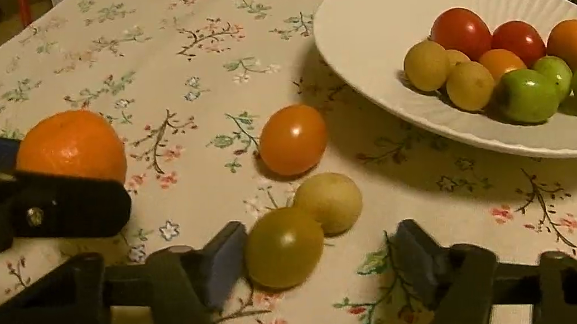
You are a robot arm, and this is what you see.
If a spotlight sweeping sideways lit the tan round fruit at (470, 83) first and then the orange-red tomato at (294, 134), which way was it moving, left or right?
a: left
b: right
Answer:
a
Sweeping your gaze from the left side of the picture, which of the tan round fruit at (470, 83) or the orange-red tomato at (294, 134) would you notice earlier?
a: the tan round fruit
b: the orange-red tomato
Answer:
b
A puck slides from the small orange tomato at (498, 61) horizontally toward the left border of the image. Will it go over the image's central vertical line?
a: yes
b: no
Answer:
a
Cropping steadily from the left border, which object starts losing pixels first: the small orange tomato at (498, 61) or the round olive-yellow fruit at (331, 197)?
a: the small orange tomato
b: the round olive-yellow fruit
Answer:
b
